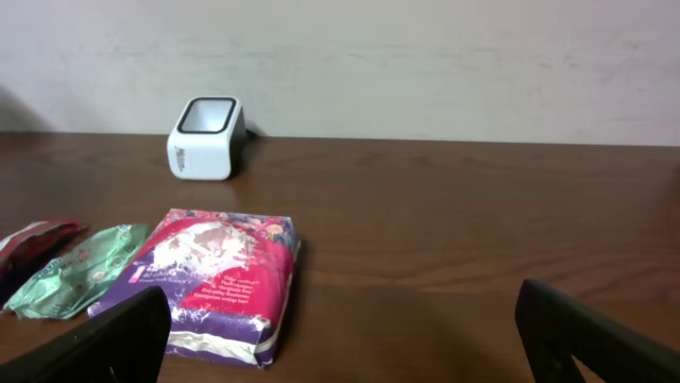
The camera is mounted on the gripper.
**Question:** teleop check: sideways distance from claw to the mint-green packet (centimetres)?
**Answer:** Left: 22.1 cm

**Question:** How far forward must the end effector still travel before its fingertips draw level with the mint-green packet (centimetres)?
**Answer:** ~16.2 cm

